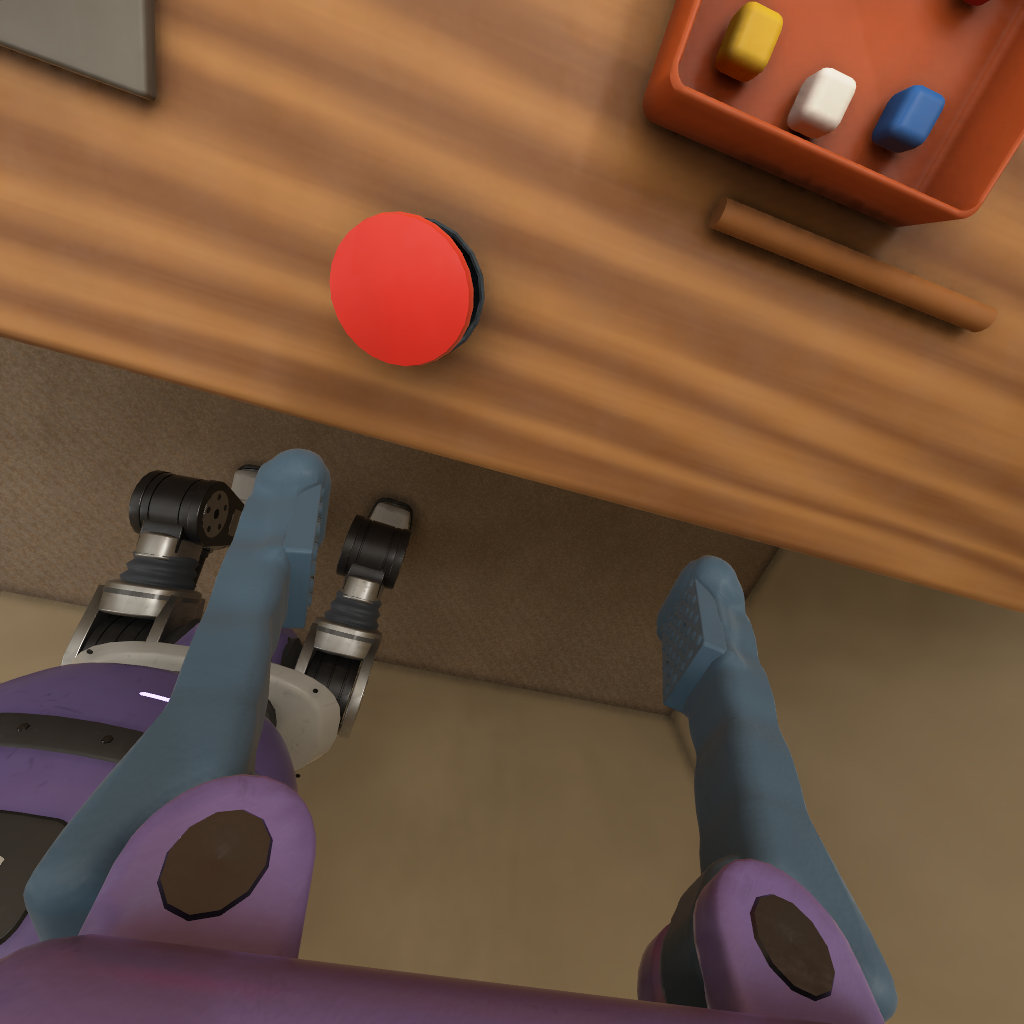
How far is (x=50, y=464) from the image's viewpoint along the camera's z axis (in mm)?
1126

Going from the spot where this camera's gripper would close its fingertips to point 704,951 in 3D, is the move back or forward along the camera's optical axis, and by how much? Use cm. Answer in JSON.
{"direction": "back", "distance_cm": 8.1}

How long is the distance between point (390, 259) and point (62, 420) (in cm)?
132.4

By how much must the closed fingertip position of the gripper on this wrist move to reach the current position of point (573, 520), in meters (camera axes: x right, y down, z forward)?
(0.169, 0.013, 1.126)

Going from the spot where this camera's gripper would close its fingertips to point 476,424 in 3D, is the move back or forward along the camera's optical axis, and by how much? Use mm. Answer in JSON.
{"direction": "forward", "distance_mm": 229}

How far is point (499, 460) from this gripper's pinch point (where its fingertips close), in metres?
0.249

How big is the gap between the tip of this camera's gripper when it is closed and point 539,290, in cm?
25.1

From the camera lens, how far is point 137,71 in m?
0.254

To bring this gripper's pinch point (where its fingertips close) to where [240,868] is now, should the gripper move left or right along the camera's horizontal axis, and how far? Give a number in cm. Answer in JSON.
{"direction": "left", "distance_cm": 2.5}

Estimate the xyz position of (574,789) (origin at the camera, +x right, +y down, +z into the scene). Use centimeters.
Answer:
(17.2, 76.5, 127.4)

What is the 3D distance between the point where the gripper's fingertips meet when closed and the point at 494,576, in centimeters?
121.1

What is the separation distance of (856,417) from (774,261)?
0.148 m

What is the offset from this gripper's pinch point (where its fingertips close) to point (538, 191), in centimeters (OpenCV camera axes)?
(1.8, -21.6, 16.2)

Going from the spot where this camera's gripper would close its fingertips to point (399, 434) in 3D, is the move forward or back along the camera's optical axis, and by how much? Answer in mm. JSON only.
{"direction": "forward", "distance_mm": 230}

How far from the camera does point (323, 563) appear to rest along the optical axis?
4.221ft

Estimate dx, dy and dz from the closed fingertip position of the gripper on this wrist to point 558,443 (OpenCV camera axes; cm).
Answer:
(3.9, -6.5, 23.9)

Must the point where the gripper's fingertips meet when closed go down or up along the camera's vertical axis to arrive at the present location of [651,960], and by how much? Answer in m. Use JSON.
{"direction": "down", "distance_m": 0.053}

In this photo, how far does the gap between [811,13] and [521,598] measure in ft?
4.076

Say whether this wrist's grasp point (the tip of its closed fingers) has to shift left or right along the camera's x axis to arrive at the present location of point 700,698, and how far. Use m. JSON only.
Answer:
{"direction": "right", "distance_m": 0.044}

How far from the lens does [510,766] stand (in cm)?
127.6
